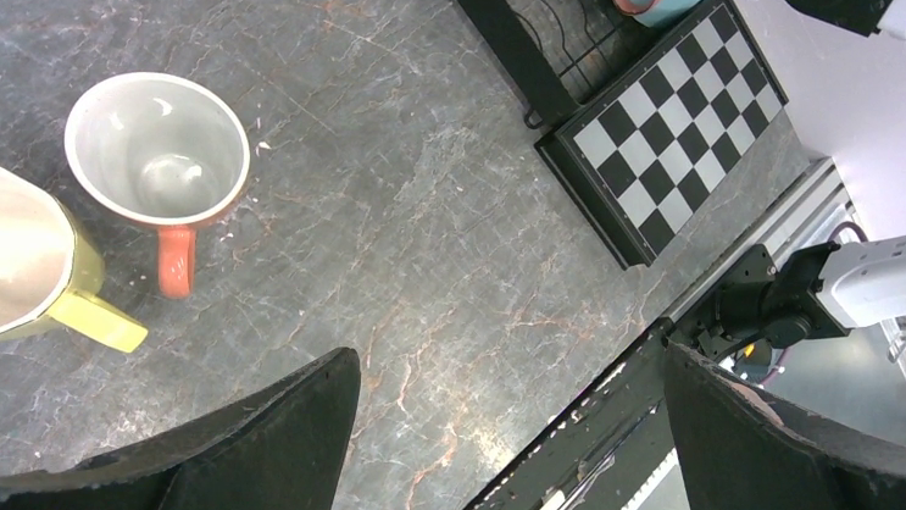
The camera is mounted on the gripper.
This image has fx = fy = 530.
Q1. Of two statements, 'the yellow cup at pixel (45, 261) is left of the centre' and 'the yellow cup at pixel (45, 261) is right of the centre', which is false, the first or the second?
A1. the second

Q2. If the wrist turned the camera toward the yellow cup at pixel (45, 261), would it be turning right or left?
A2. left

